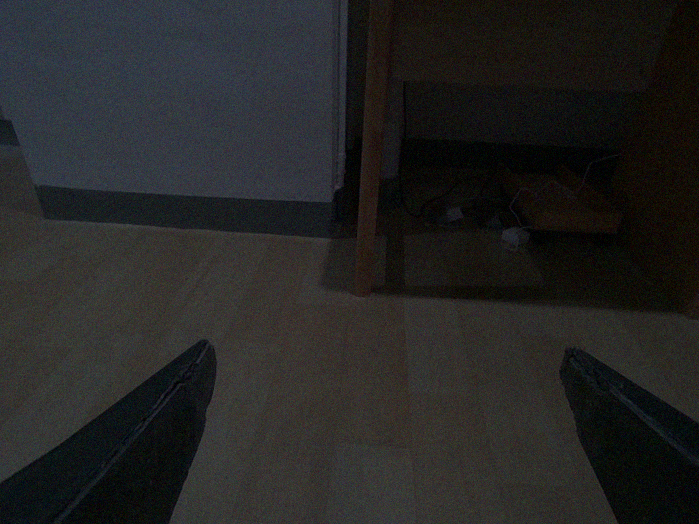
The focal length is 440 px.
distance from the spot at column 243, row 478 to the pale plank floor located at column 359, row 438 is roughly 185 mm
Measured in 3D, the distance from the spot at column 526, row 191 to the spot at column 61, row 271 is 1320 mm.
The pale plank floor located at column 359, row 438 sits 689 mm from the camera.
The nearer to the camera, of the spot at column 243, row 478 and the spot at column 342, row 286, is the spot at column 243, row 478.
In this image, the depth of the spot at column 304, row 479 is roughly 625 mm.
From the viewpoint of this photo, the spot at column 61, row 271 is 1061 mm away.
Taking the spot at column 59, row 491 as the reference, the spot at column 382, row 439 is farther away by 629 mm.
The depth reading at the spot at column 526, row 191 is 1359 mm.
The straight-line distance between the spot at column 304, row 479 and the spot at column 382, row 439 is 138 mm.
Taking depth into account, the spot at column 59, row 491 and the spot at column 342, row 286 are 995 mm apart.
